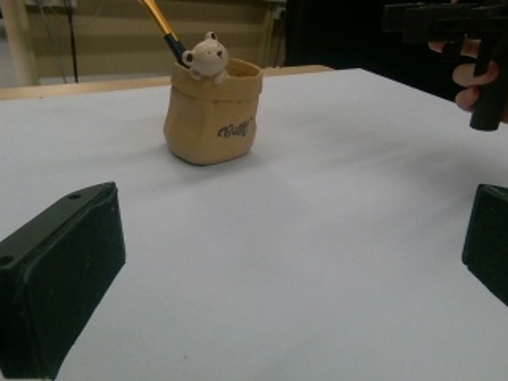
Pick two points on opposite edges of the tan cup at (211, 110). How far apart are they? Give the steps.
Real size: about 7.5 cm
Endpoints: (168, 105), (255, 117)
Size in pixels = sqrt((255 - 168)^2 + (117 - 105)^2) = 88 px
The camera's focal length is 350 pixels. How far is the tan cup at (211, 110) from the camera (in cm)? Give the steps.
Depth = focal length * real size / size in pixels = 350 * 7.5 / 88 = 29.8 cm
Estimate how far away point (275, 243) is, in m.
0.23
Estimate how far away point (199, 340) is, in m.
0.17
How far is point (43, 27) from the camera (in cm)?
130.2
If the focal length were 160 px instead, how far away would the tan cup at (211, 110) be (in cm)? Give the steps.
Depth = focal length * real size / size in pixels = 160 * 7.5 / 88 = 13.6 cm
